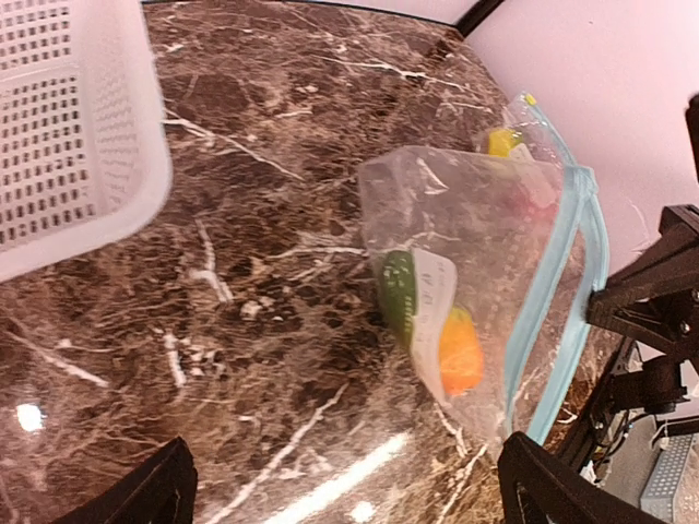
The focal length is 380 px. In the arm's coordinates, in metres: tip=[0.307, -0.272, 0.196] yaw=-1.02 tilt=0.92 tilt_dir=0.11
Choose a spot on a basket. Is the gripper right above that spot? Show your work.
Basket: pixel (85, 169)
Spot straight below the gripper: (223, 426)
Gap right in the image ≈ -0.135 m
Gap up in the image ≈ 0.177 m
Image right, in the arm's axes = (cos(yaw), sin(yaw)) = (cos(-1.02), sin(-1.02)) = (0.523, -0.852)
Image up, in the arm's axes = (-sin(yaw), cos(yaw)) = (0.852, 0.523)
Move = gap right * image right + gap up * image up = -0.135 * (0.523, -0.852) + 0.177 * (0.852, 0.523) = (0.080, 0.208) m
New position = tip + move = (0.307, -0.272) + (0.080, 0.208) = (0.387, -0.064) m
Length of the move = sqrt(0.080^2 + 0.208^2) = 0.223 m
Lined up (within 0.02 m)? 0.223 >= 0.02, so no
